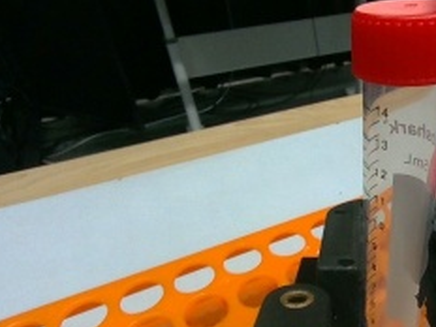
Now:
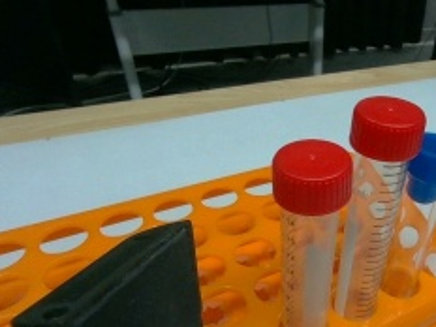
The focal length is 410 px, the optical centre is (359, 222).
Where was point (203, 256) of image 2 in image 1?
hidden
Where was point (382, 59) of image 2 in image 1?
hidden
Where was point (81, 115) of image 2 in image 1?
[148, 151]
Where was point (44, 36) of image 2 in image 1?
[111, 68]
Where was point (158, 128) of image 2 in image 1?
[219, 161]
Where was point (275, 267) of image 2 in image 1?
hidden
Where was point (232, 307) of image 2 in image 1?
out of view
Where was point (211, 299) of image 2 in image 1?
out of view
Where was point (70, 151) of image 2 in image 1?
[140, 190]
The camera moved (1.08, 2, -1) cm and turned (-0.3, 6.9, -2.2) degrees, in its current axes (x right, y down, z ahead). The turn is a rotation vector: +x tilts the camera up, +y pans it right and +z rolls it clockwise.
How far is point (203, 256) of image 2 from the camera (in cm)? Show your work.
Same point in image 1: hidden, so can't triangulate
Depth by eye ≈ 17.5 cm
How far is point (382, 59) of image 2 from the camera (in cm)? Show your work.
Same point in image 1: hidden, so can't triangulate
Depth by eye ≈ 235.4 cm
